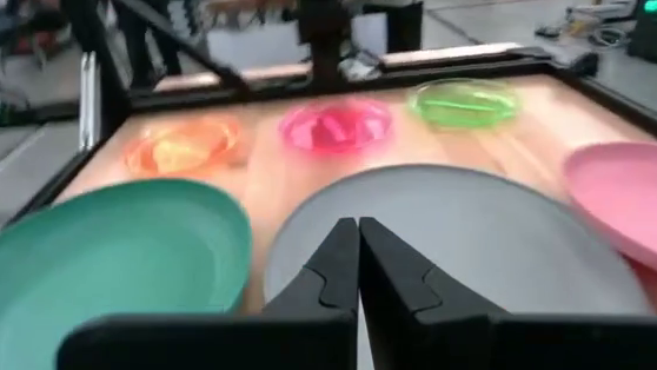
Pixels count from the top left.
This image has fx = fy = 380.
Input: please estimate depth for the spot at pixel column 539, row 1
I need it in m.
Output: 4.169 metres
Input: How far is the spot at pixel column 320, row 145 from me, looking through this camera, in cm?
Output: 48.7 centimetres
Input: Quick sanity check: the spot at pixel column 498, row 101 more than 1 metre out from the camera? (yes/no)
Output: No
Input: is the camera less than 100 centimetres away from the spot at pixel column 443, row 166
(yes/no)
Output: Yes
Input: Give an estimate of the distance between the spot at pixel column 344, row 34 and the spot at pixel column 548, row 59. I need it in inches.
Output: 13.3 inches
